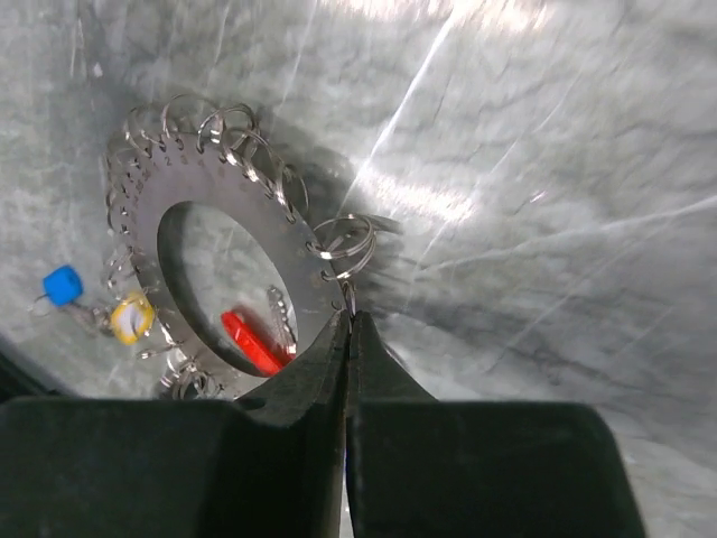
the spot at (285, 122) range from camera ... 0.16 meters
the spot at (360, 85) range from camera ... 0.14 meters
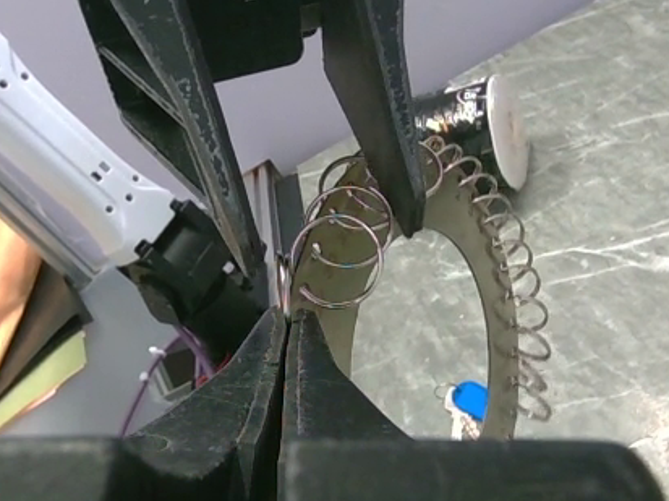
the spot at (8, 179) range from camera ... 0.77 meters
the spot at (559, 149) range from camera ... 0.58 meters
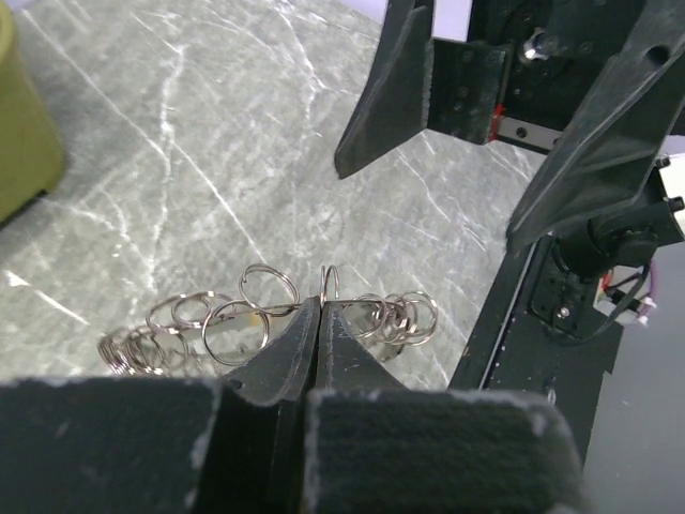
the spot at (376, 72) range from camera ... 0.20 meters
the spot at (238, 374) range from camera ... 0.08 meters
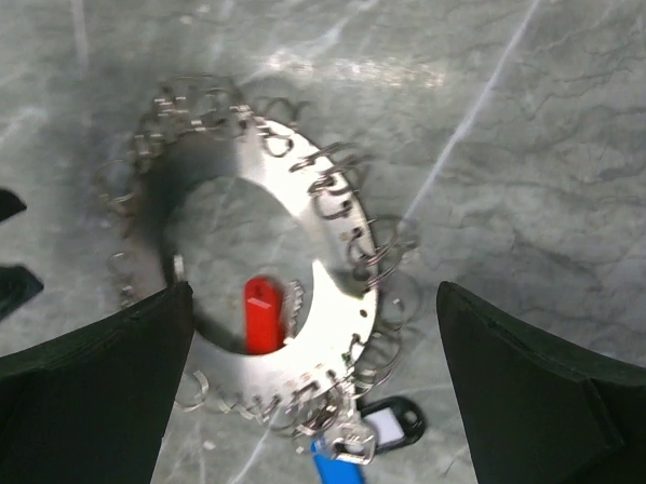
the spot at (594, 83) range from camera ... 0.12 meters
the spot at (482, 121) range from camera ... 0.14 meters
